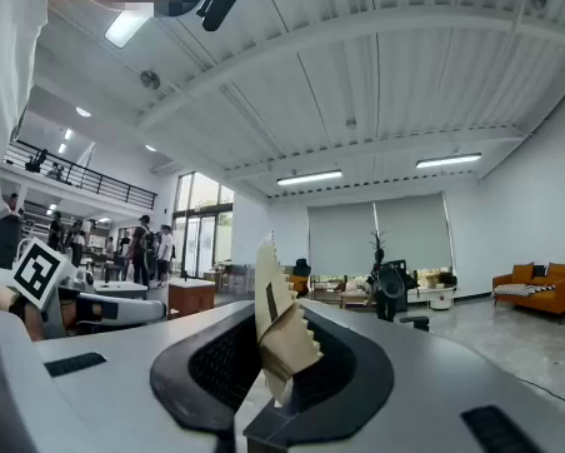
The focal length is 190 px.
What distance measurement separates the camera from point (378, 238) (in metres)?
3.958

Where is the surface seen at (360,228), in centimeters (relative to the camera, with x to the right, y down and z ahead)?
(200.1, 6.9, 466.3)

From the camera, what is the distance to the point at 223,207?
566.5 cm

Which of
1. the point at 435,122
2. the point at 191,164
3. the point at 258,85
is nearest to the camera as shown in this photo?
the point at 258,85

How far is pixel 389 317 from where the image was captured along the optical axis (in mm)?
2541

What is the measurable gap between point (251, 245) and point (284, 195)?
5.730 ft

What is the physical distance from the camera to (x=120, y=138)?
15.300 ft

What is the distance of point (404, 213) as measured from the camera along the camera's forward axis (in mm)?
4247

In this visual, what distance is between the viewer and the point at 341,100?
1911 mm

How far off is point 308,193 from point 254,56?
408.9 cm

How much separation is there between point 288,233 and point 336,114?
3.516 metres

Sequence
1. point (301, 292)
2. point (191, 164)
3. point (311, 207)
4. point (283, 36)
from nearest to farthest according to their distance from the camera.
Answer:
point (283, 36) < point (191, 164) < point (301, 292) < point (311, 207)

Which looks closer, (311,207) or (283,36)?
(283,36)

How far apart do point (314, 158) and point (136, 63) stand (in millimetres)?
2804

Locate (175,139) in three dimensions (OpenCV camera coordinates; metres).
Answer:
(-1.722, -1.372, 2.581)

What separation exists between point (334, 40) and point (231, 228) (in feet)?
17.119

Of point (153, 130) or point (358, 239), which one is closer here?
point (153, 130)

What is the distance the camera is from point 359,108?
2.006 metres

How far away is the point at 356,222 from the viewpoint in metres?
4.725

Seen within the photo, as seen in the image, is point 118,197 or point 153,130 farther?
point 118,197

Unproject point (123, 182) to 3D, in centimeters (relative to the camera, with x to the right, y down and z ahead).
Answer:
(-561.6, -145.2, 531.1)

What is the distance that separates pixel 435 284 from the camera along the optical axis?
3.466m

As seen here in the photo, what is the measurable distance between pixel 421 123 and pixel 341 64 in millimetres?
1606
